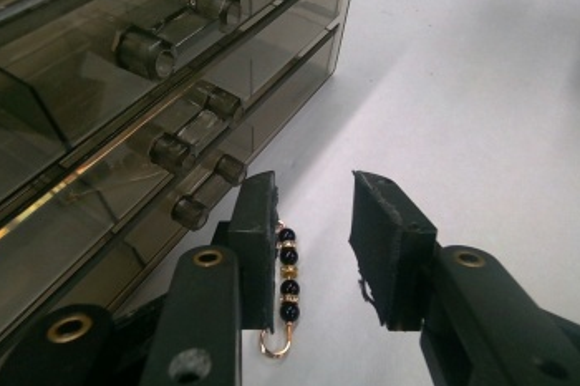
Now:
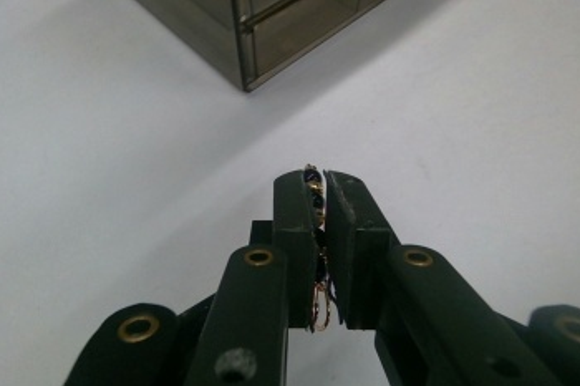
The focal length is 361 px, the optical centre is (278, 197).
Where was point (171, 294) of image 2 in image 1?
out of view
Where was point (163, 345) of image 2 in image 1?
on the gripper
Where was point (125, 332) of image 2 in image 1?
on the gripper
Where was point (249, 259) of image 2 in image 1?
on the gripper
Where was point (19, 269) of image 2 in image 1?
out of view
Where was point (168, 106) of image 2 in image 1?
out of view
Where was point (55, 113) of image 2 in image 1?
out of view
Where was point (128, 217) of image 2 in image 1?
out of view
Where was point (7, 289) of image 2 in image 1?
out of view
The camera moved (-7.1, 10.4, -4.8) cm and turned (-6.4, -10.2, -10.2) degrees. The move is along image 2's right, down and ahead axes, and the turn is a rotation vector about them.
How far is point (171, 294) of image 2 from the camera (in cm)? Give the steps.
In image 1: out of view, so can't triangulate
Depth ≈ 13.4 cm
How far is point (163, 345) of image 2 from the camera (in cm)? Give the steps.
In image 1: it moves with the camera, so can't triangulate
Depth ≈ 5.7 cm
